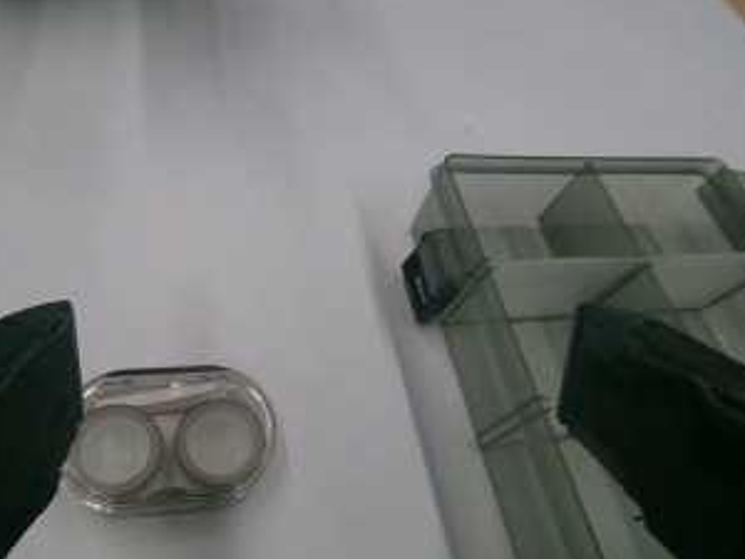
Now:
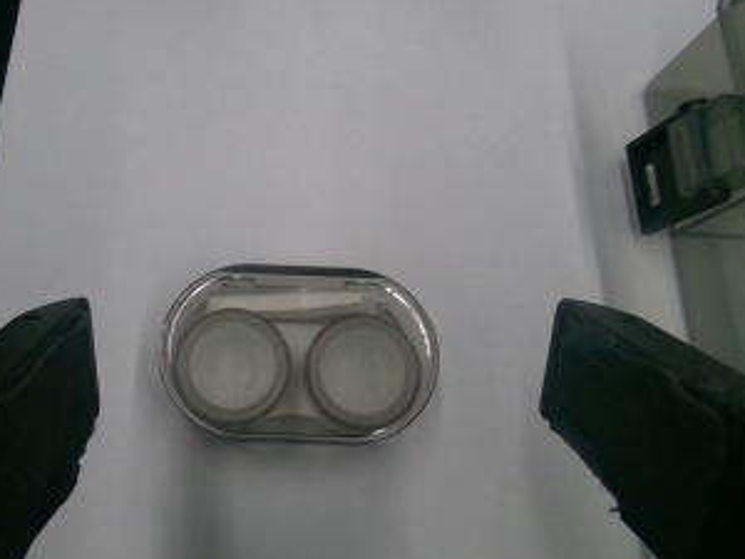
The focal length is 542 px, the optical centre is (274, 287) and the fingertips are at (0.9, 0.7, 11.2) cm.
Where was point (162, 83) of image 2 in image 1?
[53, 238]
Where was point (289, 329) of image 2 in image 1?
[160, 418]
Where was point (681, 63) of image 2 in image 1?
[423, 209]
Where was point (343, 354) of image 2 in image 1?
[204, 431]
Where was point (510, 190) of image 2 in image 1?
[325, 302]
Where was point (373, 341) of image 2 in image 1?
[227, 419]
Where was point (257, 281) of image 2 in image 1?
[133, 383]
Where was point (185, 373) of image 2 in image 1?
[76, 460]
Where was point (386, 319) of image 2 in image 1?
[235, 401]
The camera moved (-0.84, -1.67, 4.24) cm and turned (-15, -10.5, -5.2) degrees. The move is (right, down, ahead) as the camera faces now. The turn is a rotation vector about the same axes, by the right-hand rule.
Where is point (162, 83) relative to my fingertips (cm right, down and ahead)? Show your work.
Same point in image 1: (53, 238)
Lens distortion: small
With the camera's turn undone = (53, 238) rotated by (15, 10.5, 5.2) degrees = (164, 79)
Shift in y = 79 - 83 = -4 px, too small to triangulate
Depth by eye: about 16.3 cm
Right of the camera = (x - centre x) * depth / focal length = (162 - 274) * 16.3 / 542 = -3.4 cm
Down from the camera = (y - centre y) * depth / focal length = (83 - 287) * 16.3 / 542 = -6.1 cm
Offset = (right, down, depth) - fingertips = (-3.4, -6.1, 16.3) - (0.9, 0.7, 11.2) = (-4.3, -6.8, 5.1) cm
Between the fingers? no
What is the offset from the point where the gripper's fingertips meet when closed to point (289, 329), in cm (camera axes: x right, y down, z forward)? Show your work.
Same point in image 1: (160, 418)
Lens distortion: small
With the camera's turn undone = (160, 418) rotated by (15, 10.5, 5.2) degrees = (258, 266)
Shift in y = 266 - 329 = -63 px
Pixels from centre = 266 - 287 = -21 px
Depth = (focal length * move down - pixels from centre * move ahead) / shift = (542 * (-1.67) - (-21) * 4.24) / (-63) = (-905.14 - (-89.04)) / (-63) = -816.1 / (-63) = 13.0 cm
Right of the camera = (x - centre x) * depth / focal length = (289 - 274) * 13.0 / 542 = 0.4 cm
Down from the camera = (y - centre y) * depth / focal length = (329 - 287) * 13.0 / 542 = 1.0 cm
Offset = (right, down, depth) - fingertips = (0.4, 1.0, 13.0) - (0.9, 0.7, 11.2) = (-0.5, 0.3, 1.8) cm
Between the fingers? no
